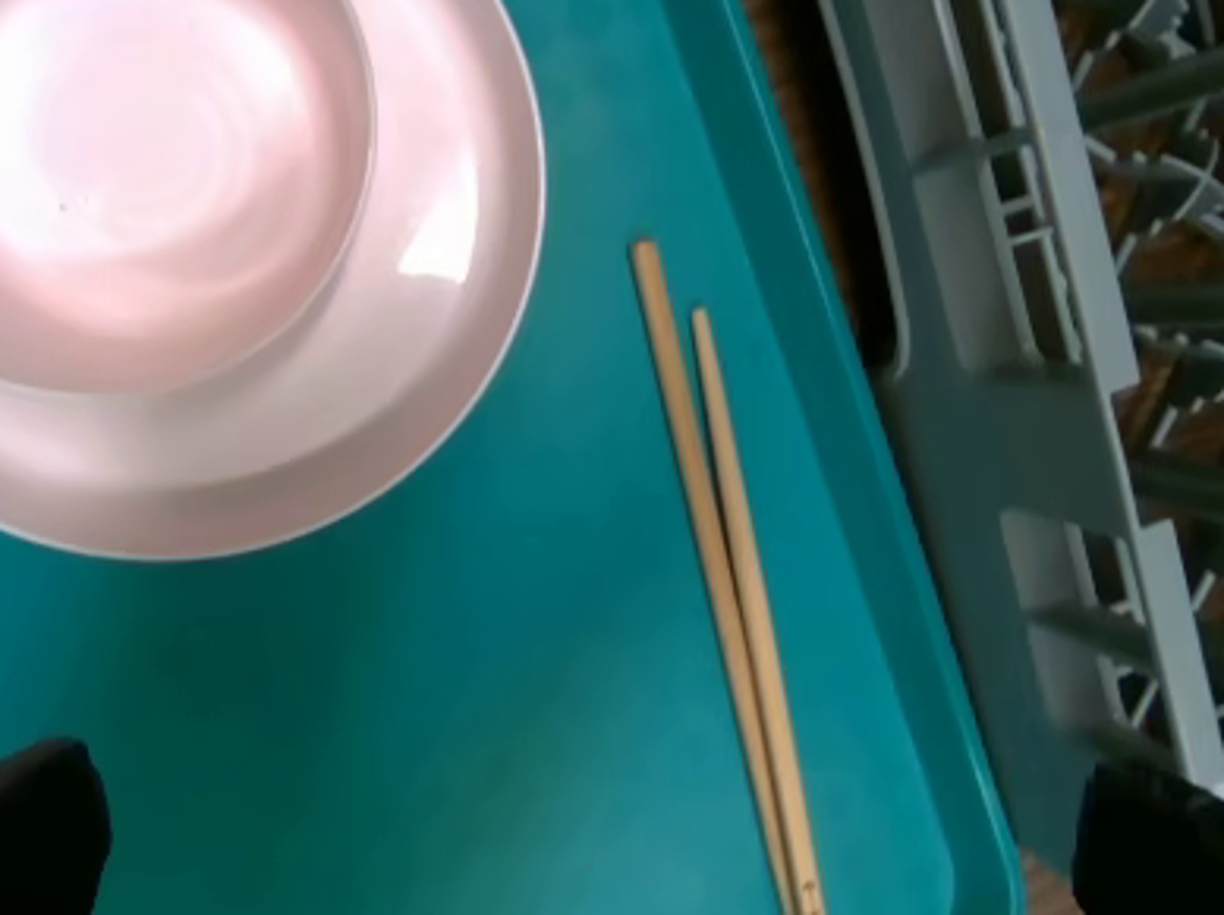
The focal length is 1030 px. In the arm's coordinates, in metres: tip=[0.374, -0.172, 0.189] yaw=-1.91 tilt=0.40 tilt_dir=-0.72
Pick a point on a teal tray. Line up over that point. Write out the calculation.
Teal tray: pixel (398, 712)
Going straight down, the gripper lands at: (482, 496)
Error right in the picture ≈ -0.024 m
Error up in the picture ≈ -0.061 m
Picture right, in the arm's axes = (cos(yaw), sin(yaw)) = (cos(-1.91), sin(-1.91)) = (-0.333, -0.943)
Picture up, in the arm's axes = (-sin(yaw), cos(yaw)) = (0.943, -0.333)
Move = error right × picture right + error up × picture up = -0.024 × (-0.333, -0.943) + (-0.061) × (0.943, -0.333) = (-0.050, 0.043) m
Goal = tip + move = (0.374, -0.172) + (-0.050, 0.043) = (0.324, -0.129) m
Length of the move = √((-0.050)² + 0.043²) = 0.066 m
Lined up before the move (within 0.02 m)? 0.066 ≥ 0.02, so no
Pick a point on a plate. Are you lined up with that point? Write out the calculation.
Plate: pixel (202, 473)
Going straight down, the gripper lands at: (482, 496)
Error right in the picture ≈ -0.073 m
Error up in the picture ≈ 0.008 m
Picture right, in the arm's axes = (cos(yaw), sin(yaw)) = (cos(-1.91), sin(-1.91)) = (-0.333, -0.943)
Picture up, in the arm's axes = (-sin(yaw), cos(yaw)) = (0.943, -0.333)
Move = error right × picture right + error up × picture up = -0.073 × (-0.333, -0.943) + 0.008 × (0.943, -0.333) = (0.032, 0.066) m
Goal = tip + move = (0.374, -0.172) + (0.032, 0.066) = (0.406, -0.106) m
Length of the move = √(0.032² + 0.066²) = 0.073 m
Lined up (within 0.02 m)? 0.073 ≥ 0.02, so no
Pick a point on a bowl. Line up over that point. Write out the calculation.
Bowl: pixel (77, 86)
Going straight down, the gripper lands at: (482, 496)
Error right in the picture ≈ -0.101 m
Error up in the picture ≈ 0.105 m
Picture right, in the arm's axes = (cos(yaw), sin(yaw)) = (cos(-1.91), sin(-1.91)) = (-0.333, -0.943)
Picture up, in the arm's axes = (-sin(yaw), cos(yaw)) = (0.943, -0.333)
Move = error right × picture right + error up × picture up = -0.101 × (-0.333, -0.943) + 0.105 × (0.943, -0.333) = (0.133, 0.060) m
Goal = tip + move = (0.374, -0.172) + (0.133, 0.060) = (0.507, -0.112) m
Length of the move = √(0.133² + 0.060²) = 0.146 m
Lined up before the move (within 0.02 m)? 0.146 ≥ 0.02, so no
